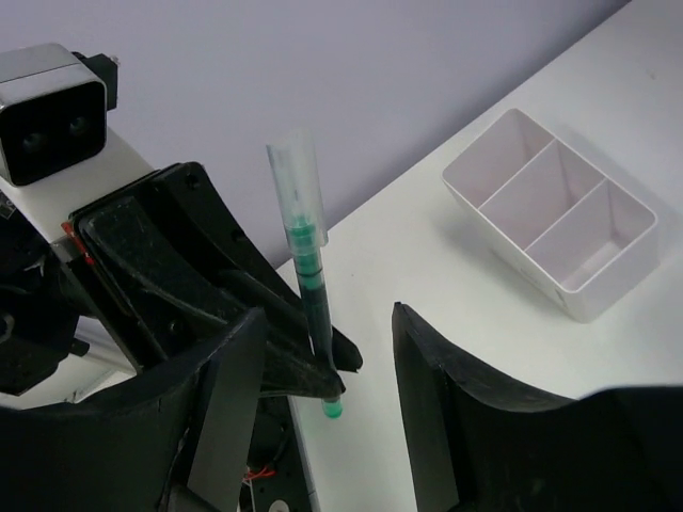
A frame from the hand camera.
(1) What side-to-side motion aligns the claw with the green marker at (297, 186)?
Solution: left: 10 mm
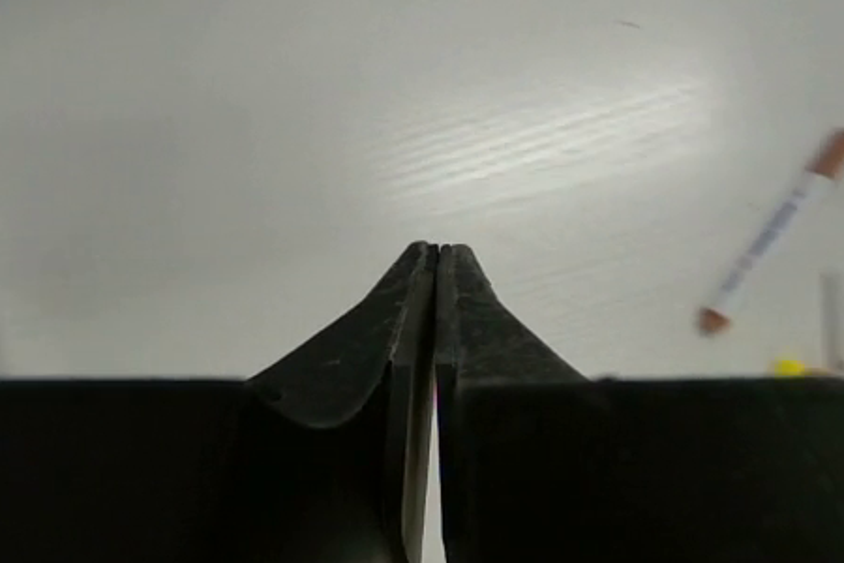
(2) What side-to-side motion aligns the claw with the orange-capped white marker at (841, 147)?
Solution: right: 192 mm
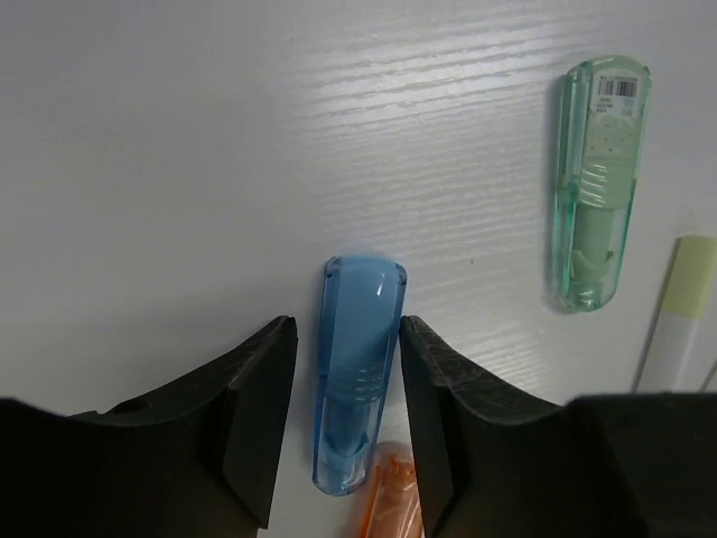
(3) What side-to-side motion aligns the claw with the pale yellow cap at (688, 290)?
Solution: right: 126 mm
